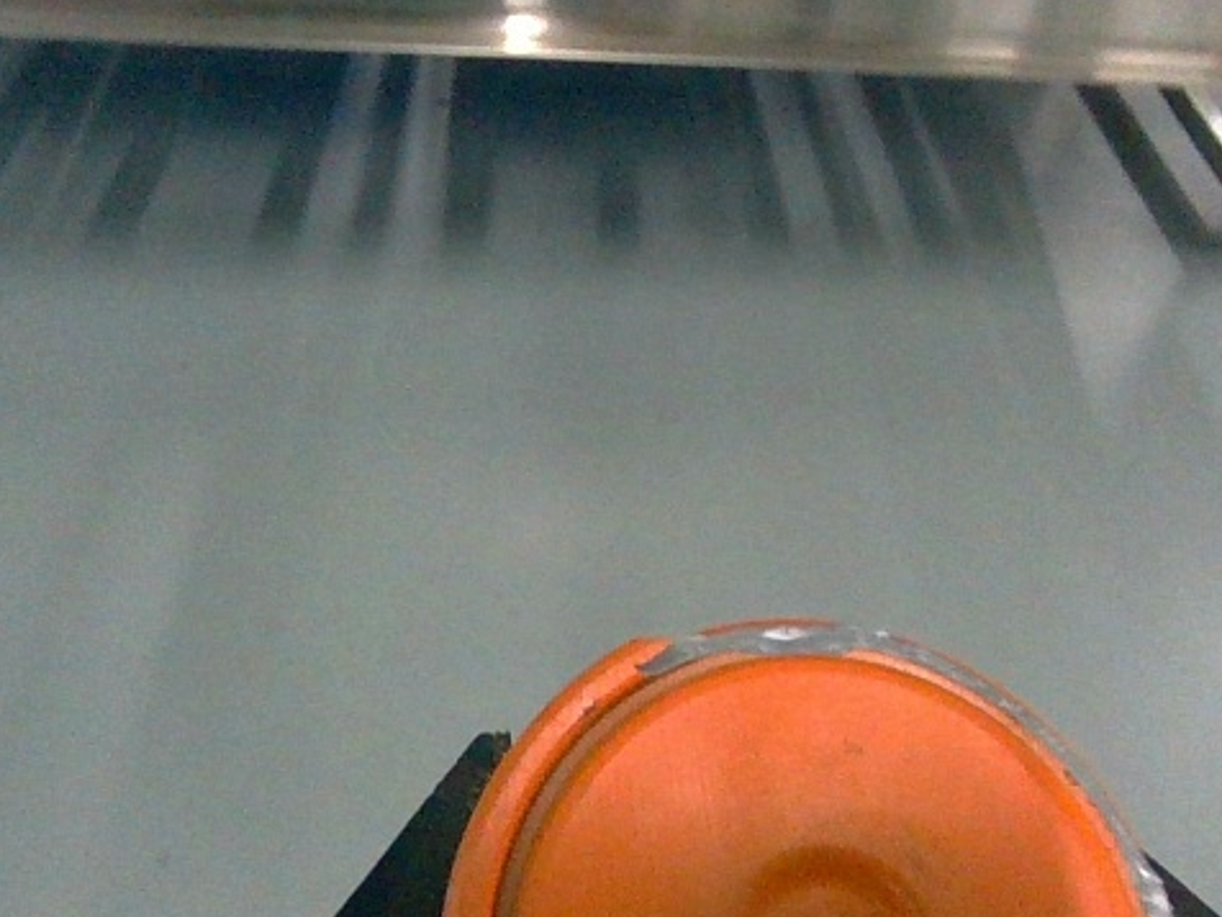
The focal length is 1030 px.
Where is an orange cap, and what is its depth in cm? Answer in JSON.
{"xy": [786, 882], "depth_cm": 6.3}
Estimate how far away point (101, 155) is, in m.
1.162
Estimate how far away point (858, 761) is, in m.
0.065
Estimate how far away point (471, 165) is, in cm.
119.2
